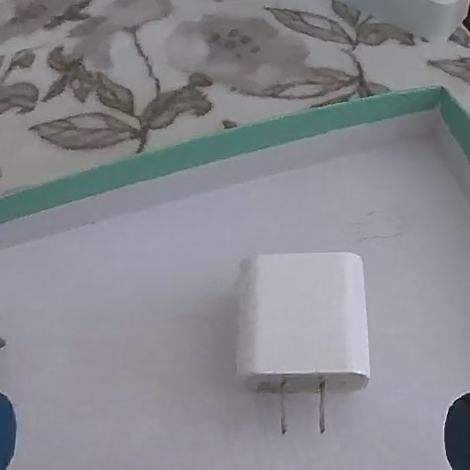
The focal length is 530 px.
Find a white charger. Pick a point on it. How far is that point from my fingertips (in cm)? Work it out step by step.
Where the fingertips would meet: at (229, 385), depth ≈ 12.9 cm
White charger: at (304, 315), depth ≈ 16.4 cm
Ahead = object depth − fingertip depth = 16.4 − 12.9 = 3.5 cm
Right of the fingertips ≈ 2.4 cm
Down from the fingertips ≈ -1.3 cm
Total distance = √(ahead² + right² + down²) = √(3.5² + 2.4² + (-1.3)²) = 4.4 cm
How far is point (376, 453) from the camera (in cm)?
16.3
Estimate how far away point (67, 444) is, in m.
0.177
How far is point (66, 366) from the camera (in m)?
0.193
